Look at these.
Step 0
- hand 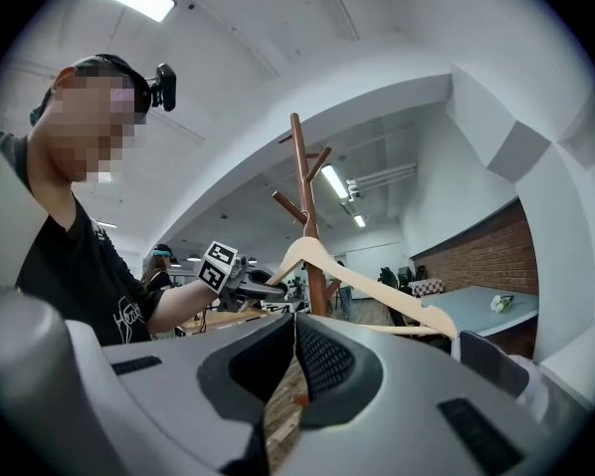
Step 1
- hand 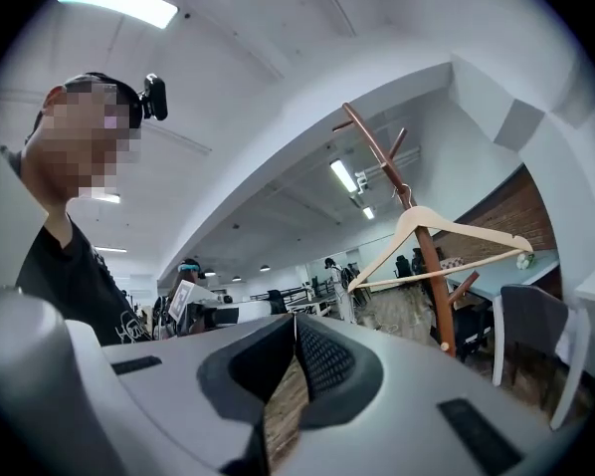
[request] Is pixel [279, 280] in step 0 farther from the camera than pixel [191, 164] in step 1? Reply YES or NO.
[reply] NO
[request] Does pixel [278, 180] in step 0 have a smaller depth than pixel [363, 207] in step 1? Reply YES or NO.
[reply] YES
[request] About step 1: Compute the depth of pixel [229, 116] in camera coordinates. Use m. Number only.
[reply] 1.68
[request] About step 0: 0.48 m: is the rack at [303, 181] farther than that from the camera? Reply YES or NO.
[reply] NO
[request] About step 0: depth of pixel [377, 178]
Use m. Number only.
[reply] 2.47
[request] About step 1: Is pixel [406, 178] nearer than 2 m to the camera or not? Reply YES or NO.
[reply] NO
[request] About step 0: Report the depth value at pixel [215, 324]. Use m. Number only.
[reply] 1.37
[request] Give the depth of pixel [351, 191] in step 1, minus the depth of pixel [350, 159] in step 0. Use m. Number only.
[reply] 0.71
